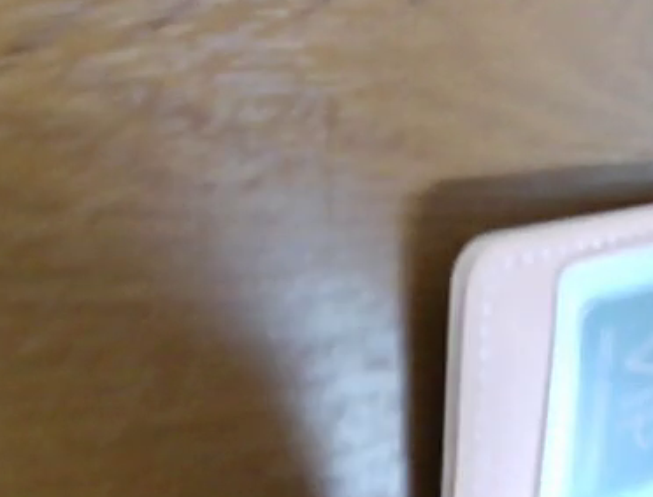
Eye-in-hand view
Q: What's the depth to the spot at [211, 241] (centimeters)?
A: 8 centimeters
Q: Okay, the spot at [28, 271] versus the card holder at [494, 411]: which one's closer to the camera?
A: the spot at [28, 271]
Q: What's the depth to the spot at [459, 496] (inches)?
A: 4 inches
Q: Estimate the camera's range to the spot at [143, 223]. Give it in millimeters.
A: 75 millimeters
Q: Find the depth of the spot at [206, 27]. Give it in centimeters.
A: 7 centimeters
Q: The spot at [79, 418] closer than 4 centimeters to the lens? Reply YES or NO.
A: NO
